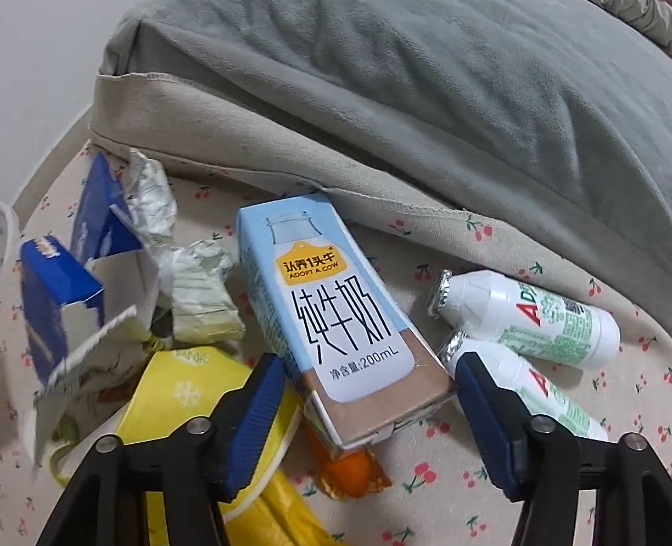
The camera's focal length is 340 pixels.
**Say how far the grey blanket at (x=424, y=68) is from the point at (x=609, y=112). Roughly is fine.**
4 inches

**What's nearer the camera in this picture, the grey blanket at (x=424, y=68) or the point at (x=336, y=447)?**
The point at (x=336, y=447)

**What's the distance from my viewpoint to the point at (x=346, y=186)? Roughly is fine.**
6 inches

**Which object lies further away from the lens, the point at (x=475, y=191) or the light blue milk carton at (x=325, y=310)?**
The point at (x=475, y=191)

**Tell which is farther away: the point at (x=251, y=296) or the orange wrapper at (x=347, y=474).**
The point at (x=251, y=296)

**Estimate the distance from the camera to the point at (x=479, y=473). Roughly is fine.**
6 inches

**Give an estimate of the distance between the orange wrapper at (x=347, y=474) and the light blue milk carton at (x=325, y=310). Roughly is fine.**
3 inches

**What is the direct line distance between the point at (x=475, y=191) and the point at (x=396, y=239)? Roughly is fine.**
2 inches

